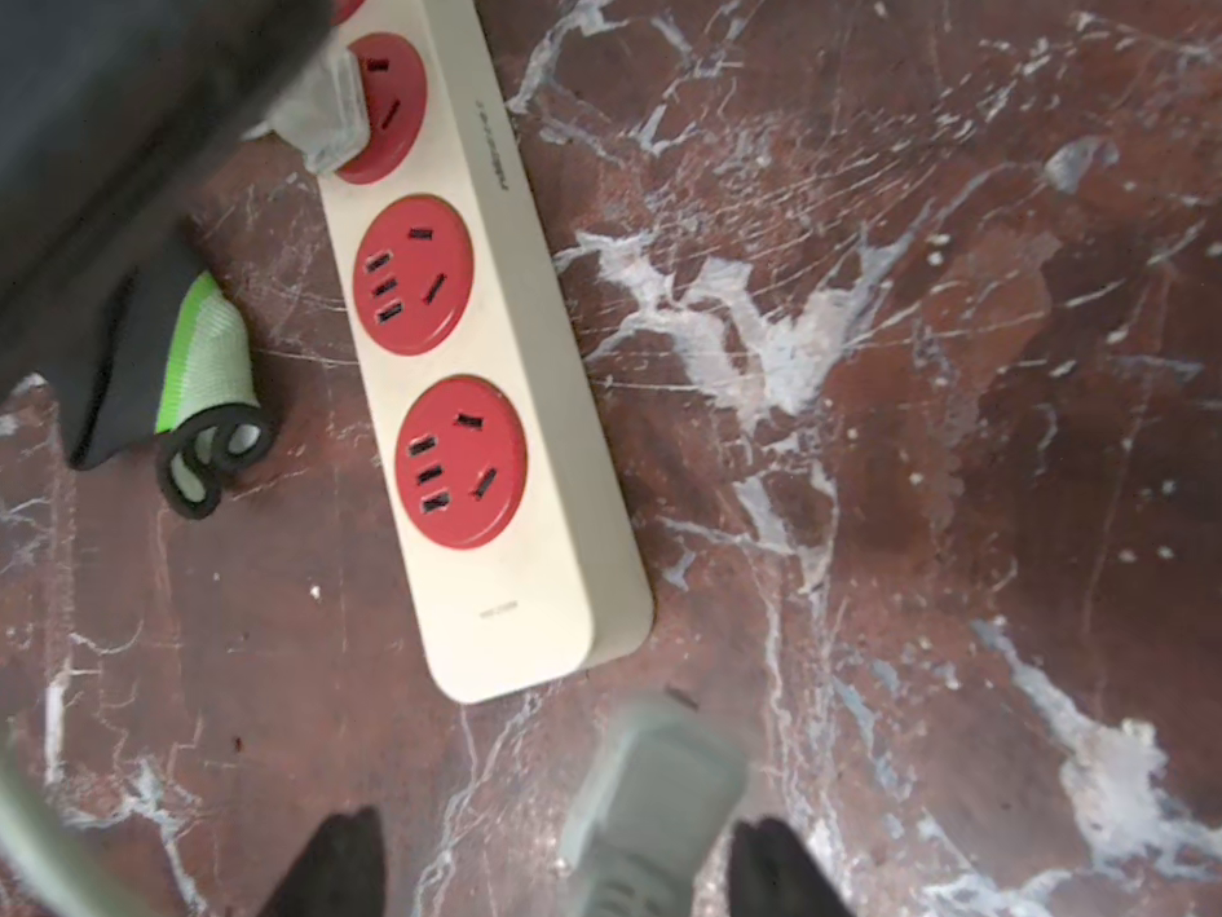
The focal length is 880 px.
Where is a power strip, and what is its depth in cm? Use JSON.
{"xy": [503, 489], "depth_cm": 19.2}
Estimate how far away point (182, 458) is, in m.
0.269
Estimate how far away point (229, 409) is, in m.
0.257
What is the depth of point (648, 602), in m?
0.201
